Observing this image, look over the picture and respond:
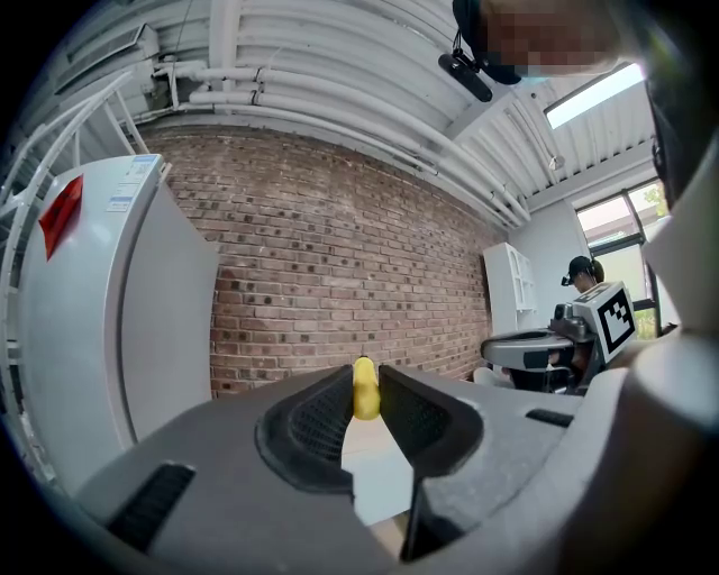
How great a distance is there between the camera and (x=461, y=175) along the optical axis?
1.29 m

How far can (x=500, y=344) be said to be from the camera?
154 mm

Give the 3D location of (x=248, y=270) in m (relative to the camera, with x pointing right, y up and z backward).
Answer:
(-0.538, 0.064, -0.725)

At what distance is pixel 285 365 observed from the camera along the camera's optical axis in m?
0.72

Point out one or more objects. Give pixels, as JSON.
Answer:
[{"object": "yellow-handled screwdriver", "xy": [365, 386]}]

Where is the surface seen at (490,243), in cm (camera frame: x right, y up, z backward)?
(163.6, 51.1, -180.7)

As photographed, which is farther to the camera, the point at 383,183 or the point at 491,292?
the point at 491,292

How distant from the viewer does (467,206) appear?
1.74m

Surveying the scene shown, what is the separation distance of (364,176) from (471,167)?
3.349 feet

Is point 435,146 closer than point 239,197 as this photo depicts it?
No

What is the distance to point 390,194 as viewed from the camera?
1.21m

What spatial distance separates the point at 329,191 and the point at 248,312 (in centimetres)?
84.3

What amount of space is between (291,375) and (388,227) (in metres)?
1.06

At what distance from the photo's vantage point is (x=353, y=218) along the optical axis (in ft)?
3.35

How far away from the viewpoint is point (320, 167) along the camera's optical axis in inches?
39.24

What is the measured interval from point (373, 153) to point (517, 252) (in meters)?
1.77

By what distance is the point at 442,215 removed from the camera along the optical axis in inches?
56.73
